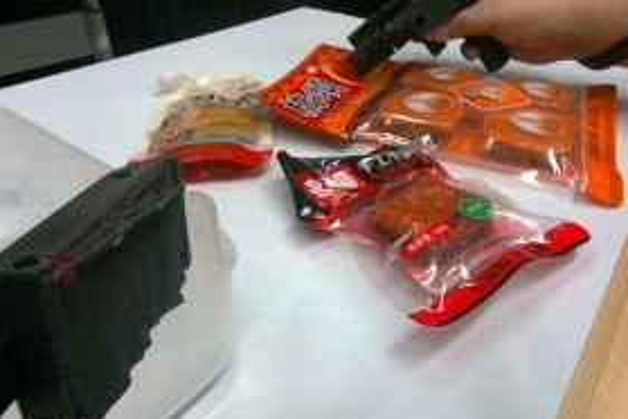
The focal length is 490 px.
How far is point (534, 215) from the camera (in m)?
0.27
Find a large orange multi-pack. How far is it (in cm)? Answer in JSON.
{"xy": [521, 125], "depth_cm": 34.4}
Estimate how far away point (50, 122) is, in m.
0.38
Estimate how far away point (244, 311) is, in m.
0.22
